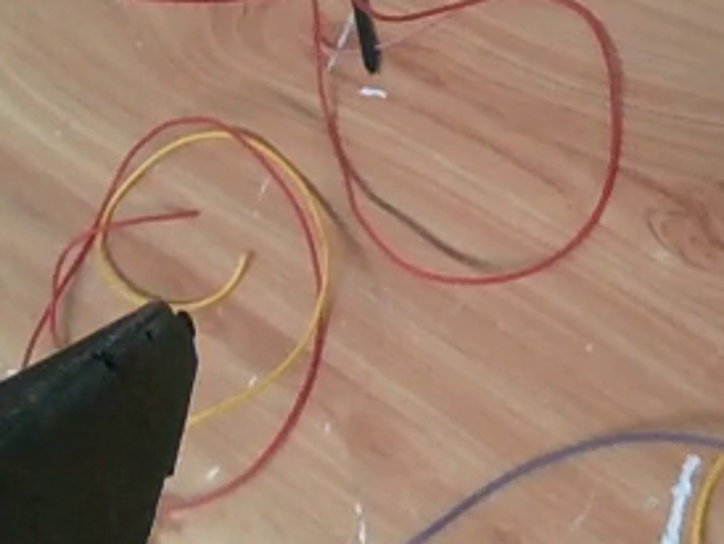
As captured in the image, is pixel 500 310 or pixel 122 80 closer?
pixel 500 310

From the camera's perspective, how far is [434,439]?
298mm

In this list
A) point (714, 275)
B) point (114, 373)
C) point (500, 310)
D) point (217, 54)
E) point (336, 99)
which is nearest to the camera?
point (114, 373)

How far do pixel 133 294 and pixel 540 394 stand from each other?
0.142m

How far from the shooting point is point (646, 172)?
288 mm

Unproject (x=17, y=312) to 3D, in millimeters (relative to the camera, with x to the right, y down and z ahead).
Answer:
(-116, 13, 369)

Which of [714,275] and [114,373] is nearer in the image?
[114,373]

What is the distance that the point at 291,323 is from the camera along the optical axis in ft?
1.064

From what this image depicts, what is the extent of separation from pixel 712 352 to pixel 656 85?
0.080 m

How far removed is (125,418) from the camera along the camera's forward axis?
0.133 meters

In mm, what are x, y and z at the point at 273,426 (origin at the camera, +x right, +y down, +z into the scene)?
(-26, 46, 319)

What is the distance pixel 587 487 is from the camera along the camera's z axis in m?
0.277

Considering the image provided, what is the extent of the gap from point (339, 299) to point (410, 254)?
26 mm

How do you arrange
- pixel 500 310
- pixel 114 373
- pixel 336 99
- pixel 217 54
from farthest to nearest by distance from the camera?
pixel 217 54, pixel 336 99, pixel 500 310, pixel 114 373

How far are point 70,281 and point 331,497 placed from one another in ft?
0.402

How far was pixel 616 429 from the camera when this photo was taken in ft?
0.907

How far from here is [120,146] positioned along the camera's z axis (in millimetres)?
367

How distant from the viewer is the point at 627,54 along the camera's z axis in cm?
29.7

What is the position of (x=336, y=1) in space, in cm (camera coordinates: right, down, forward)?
(-0.8, -9.1, 34.4)

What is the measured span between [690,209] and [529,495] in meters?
0.091

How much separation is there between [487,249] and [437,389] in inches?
1.70

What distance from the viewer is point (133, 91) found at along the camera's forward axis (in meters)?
0.370

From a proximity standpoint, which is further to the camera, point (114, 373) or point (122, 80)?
point (122, 80)
